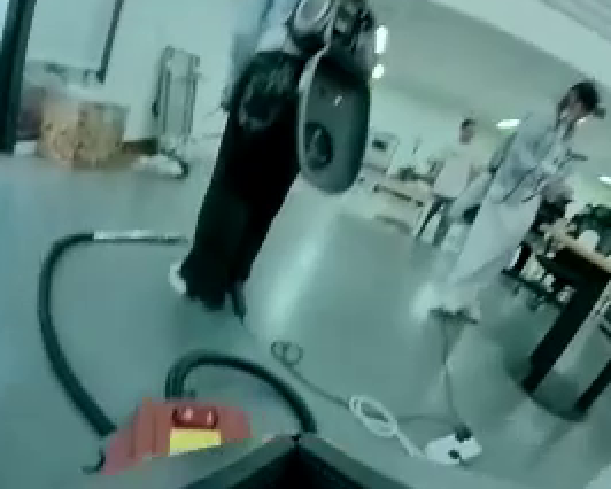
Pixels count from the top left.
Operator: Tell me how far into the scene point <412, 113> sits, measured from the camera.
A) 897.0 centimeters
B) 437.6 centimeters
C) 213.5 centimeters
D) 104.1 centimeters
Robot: B) 437.6 centimeters
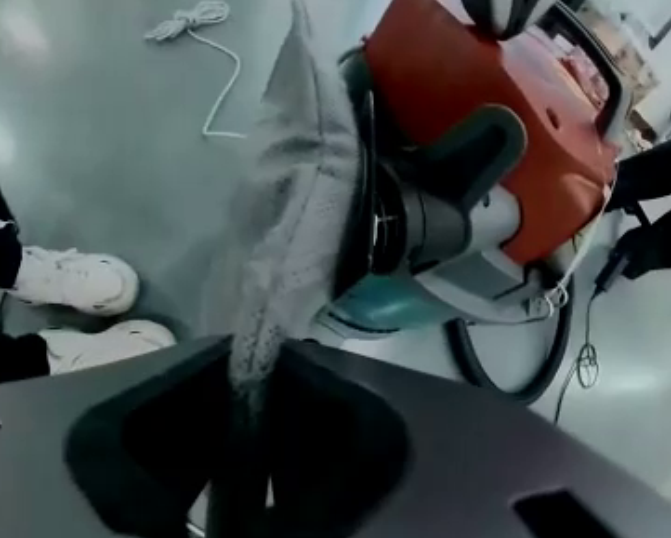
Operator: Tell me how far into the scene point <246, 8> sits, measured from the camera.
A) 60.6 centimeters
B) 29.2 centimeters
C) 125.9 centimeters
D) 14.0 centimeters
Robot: A) 60.6 centimeters
